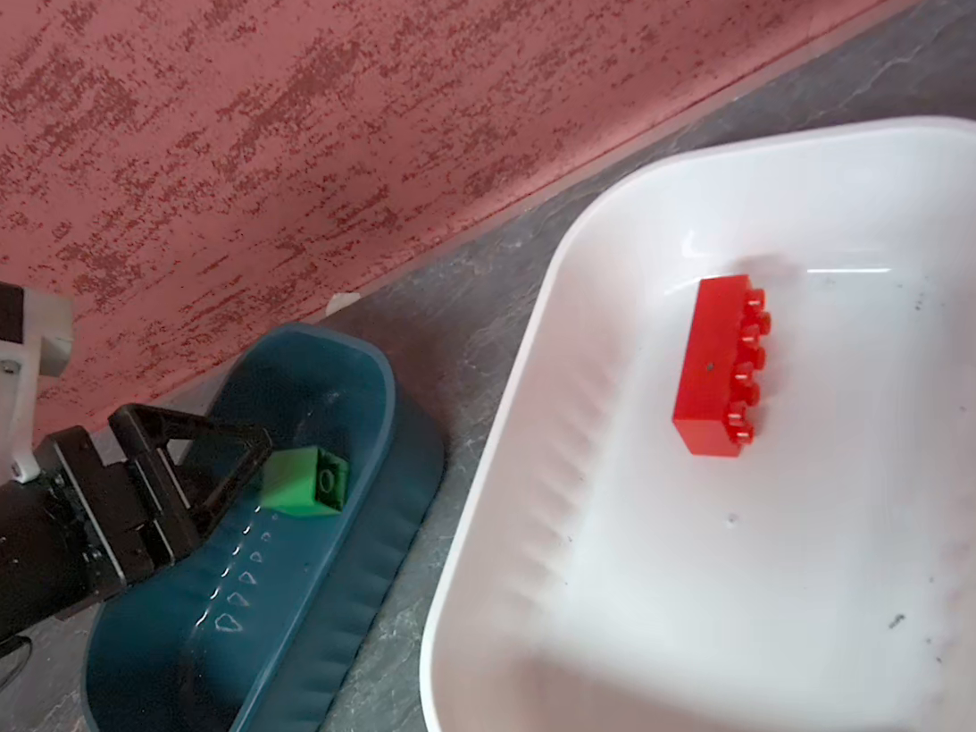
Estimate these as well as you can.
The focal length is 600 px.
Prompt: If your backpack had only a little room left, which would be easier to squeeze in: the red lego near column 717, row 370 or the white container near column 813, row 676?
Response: The red lego

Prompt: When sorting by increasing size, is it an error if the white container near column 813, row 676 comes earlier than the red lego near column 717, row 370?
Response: Yes

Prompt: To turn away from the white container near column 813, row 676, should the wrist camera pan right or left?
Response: Left

